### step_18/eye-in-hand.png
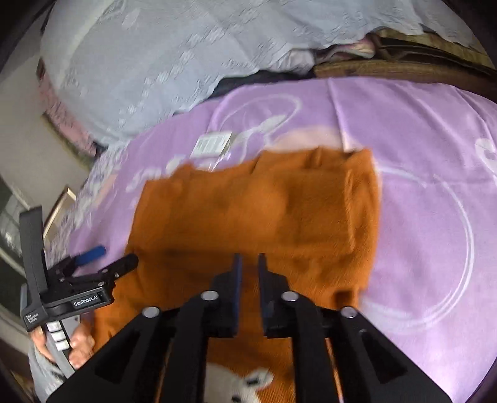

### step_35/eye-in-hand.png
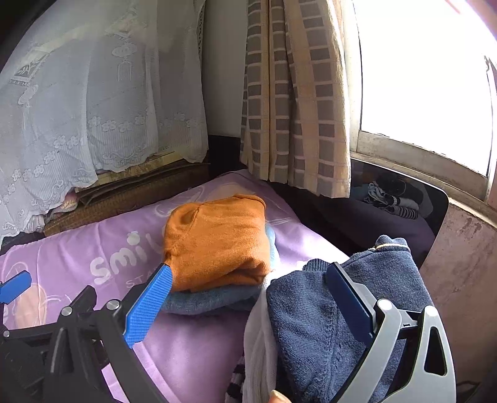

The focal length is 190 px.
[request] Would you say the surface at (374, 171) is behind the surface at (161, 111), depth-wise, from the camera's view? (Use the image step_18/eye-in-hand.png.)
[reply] No.
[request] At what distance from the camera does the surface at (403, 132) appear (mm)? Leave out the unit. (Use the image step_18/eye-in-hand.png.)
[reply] 152
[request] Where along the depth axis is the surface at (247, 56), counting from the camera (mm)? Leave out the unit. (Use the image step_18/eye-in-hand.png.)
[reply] 384
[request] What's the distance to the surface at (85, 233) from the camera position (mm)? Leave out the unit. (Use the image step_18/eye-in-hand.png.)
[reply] 396
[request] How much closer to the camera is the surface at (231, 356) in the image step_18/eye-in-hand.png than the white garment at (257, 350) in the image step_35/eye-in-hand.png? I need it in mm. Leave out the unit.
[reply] 36
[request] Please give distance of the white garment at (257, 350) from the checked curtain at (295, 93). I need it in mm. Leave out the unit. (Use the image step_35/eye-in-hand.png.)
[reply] 458
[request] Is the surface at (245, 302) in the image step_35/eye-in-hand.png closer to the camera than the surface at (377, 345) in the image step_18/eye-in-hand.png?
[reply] No.
